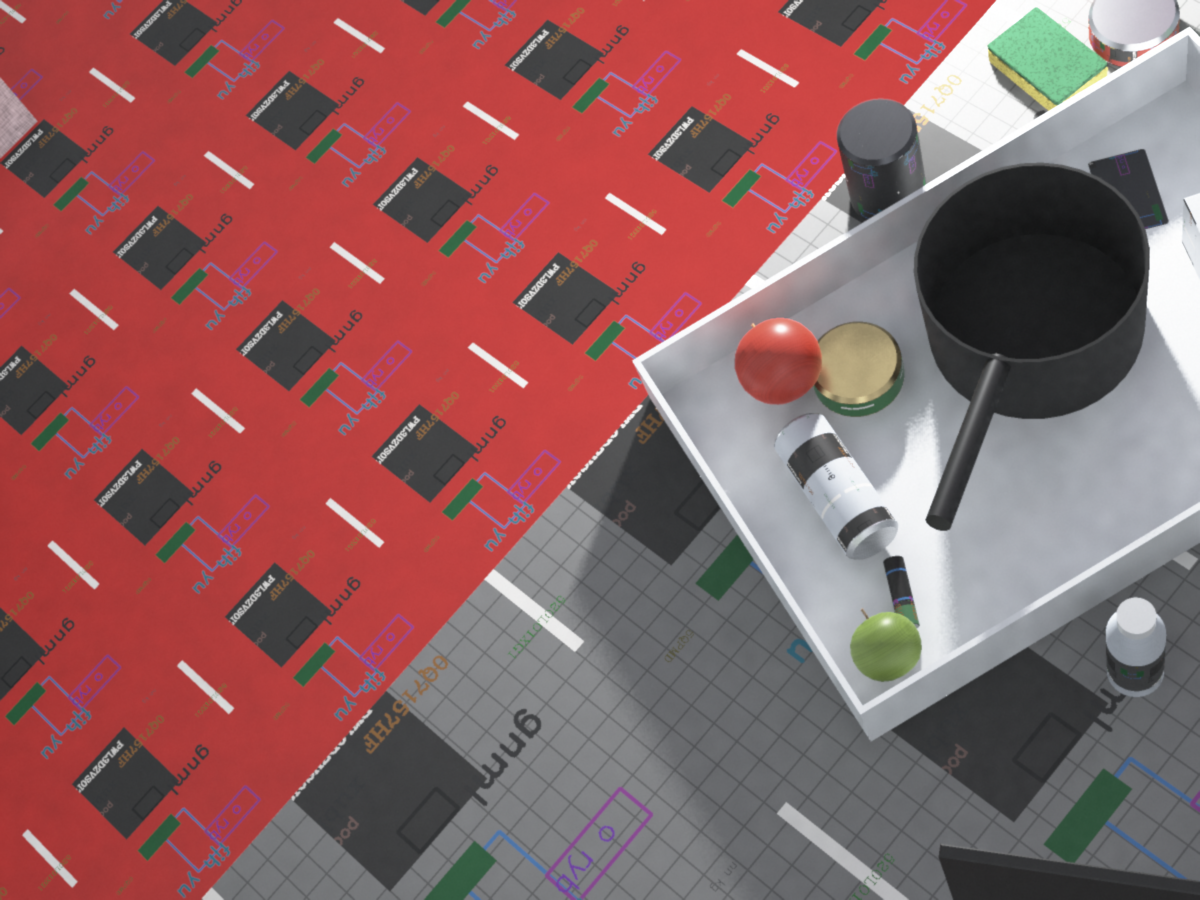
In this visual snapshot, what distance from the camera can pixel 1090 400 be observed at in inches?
67.31

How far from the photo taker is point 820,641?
1607 millimetres

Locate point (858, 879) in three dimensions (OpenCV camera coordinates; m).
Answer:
(0.213, 0.355, 1.591)

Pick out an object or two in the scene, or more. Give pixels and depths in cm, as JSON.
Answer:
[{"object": "can", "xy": [880, 155], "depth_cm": 175.8}]

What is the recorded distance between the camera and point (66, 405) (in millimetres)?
3119

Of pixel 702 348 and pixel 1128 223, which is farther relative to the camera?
pixel 702 348

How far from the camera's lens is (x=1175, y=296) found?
1744 millimetres

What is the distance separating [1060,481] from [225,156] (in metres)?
1.956

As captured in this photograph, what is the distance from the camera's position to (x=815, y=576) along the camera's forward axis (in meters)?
1.710

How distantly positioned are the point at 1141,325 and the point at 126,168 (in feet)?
6.902

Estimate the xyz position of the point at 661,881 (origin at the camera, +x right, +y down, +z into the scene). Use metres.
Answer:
(0.052, 0.365, 1.629)

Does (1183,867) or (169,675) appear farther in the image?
(169,675)

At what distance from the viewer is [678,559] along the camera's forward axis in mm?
1754

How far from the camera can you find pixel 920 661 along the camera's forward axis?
1.654 m

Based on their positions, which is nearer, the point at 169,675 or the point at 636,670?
the point at 636,670

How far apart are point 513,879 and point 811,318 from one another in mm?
589

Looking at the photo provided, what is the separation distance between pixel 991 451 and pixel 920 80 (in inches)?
55.40

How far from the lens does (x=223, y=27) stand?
339.4 cm
